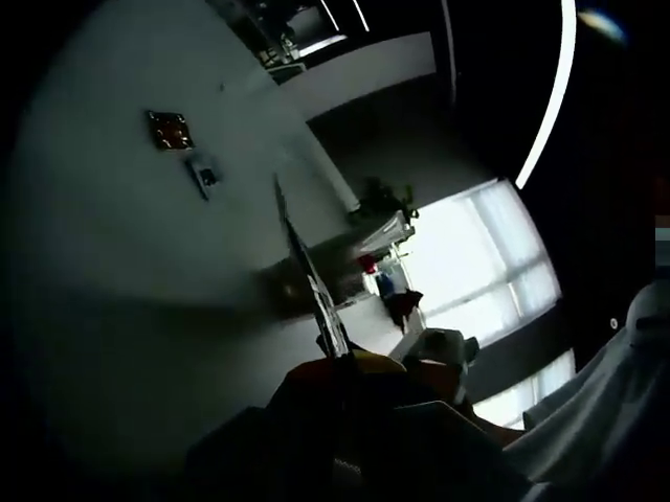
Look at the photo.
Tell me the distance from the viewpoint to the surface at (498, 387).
Approx. 165 cm
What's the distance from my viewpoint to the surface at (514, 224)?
Approx. 212 cm
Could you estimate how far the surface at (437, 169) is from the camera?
Approx. 259 cm
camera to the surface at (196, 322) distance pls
Approx. 15 cm
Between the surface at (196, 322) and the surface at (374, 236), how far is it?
Approx. 20 cm
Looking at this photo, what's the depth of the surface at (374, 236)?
Approx. 24 cm
